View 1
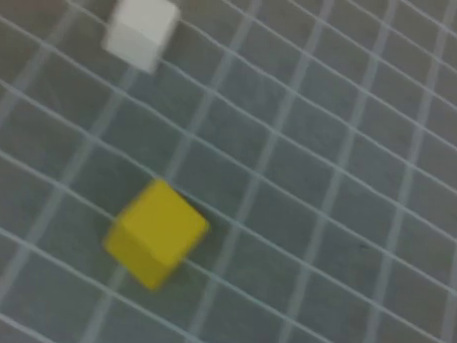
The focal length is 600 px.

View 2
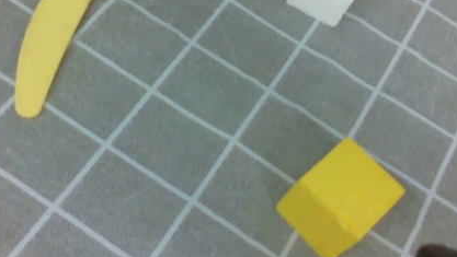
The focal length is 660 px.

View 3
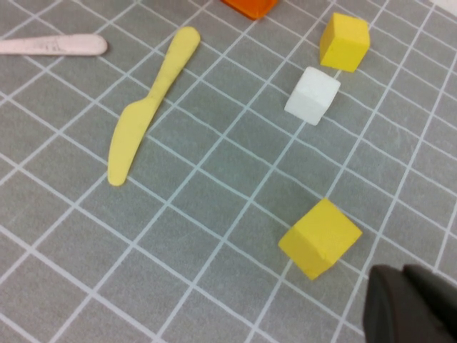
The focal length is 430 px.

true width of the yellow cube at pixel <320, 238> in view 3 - 48 millimeters
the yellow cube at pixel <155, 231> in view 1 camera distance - 295 millimeters
